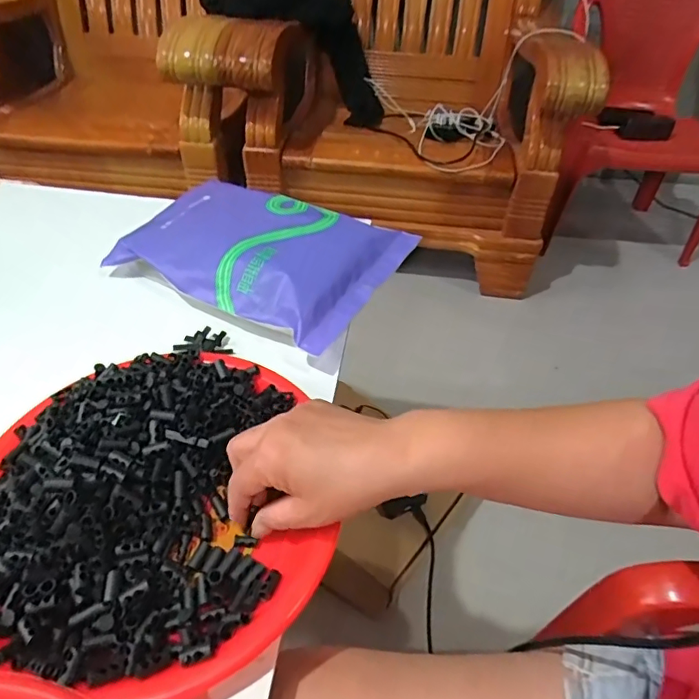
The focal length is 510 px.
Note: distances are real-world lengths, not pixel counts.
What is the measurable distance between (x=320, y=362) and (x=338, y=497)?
0.192 metres

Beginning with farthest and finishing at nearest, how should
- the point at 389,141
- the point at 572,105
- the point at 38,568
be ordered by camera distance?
1. the point at 389,141
2. the point at 572,105
3. the point at 38,568

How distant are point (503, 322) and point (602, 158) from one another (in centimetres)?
49.7

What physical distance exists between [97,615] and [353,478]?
6.83 inches

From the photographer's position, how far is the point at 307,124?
1.435 meters

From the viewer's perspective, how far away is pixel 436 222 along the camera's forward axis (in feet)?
4.172

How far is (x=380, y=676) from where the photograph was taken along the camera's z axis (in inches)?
13.33

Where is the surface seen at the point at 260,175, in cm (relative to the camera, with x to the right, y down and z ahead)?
(-21.3, -41.5, 122.0)

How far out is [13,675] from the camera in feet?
0.897

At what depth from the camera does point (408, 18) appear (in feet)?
5.002

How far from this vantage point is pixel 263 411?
401 millimetres

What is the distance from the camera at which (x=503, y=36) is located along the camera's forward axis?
1638mm

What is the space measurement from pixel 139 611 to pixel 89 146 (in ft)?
4.140

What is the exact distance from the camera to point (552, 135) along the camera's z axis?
1288 mm

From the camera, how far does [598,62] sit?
101.9cm

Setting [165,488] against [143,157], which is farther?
[143,157]

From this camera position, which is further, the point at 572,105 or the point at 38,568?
the point at 572,105

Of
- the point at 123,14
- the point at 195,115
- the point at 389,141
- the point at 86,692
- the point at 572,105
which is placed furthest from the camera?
the point at 123,14

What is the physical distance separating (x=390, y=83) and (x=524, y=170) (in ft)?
1.941

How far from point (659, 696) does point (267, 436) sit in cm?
31.0

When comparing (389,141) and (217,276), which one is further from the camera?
(389,141)

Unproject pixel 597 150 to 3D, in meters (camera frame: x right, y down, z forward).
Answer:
(0.624, -0.502, 1.288)

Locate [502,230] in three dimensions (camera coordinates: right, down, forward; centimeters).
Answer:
(37.2, -29.0, 124.4)
